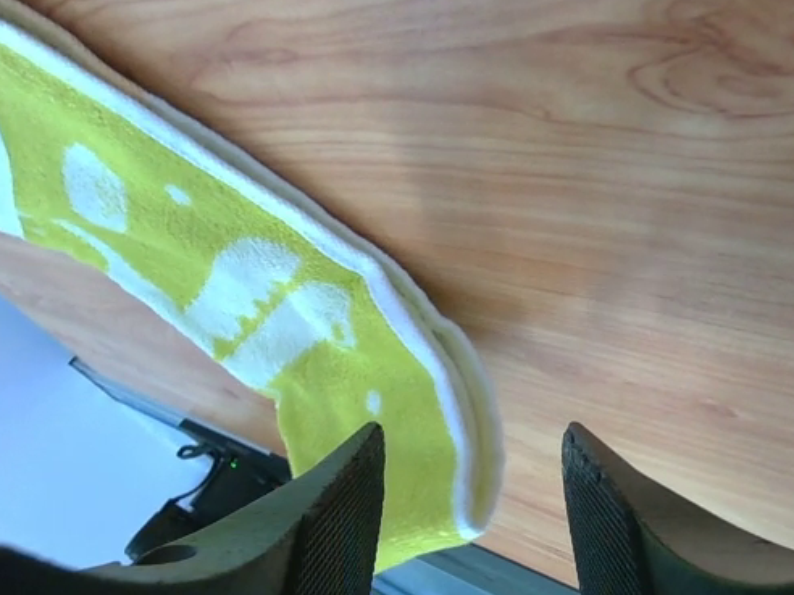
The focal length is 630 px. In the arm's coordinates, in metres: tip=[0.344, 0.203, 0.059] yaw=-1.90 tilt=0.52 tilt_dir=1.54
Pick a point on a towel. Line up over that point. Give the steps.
Towel: pixel (86, 168)
Going straight down, the gripper lands at: (552, 306)
Gap right in the image ≈ -0.165 m
Gap up in the image ≈ -0.007 m (measured in the arm's xy plane; from this camera angle, the point appears above the landing spot)
Image right, in the arm's axes = (cos(yaw), sin(yaw)) = (cos(-1.90), sin(-1.90)) = (-0.323, -0.946)
Image up, in the arm's axes = (-sin(yaw), cos(yaw)) = (0.946, -0.323)
Move = gap right * image right + gap up * image up = -0.165 * (-0.323, -0.946) + (-0.007) * (0.946, -0.323) = (0.047, 0.158) m
Target = tip + move = (0.344, 0.203) + (0.047, 0.158) = (0.391, 0.361) m
Length of the move = sqrt(0.047^2 + 0.158^2) = 0.165 m
Lined up already (within 0.02 m)? 0.165 >= 0.02, so no
